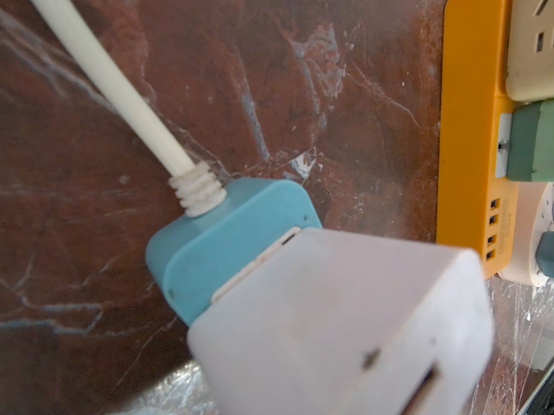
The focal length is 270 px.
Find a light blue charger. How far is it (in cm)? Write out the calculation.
Position in the image: (201, 250)
Edges: (161, 288), (299, 185)
Span in pixels = √((299 − 161)² + (288 − 185)²) = 172 px
True span ≈ 4.3 cm
Depth = focal length × true span ÷ span in pixels = 270 × 4.3 ÷ 172 = 6.8 cm
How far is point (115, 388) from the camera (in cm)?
9.1
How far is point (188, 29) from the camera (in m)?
0.087
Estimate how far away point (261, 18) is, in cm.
9.9
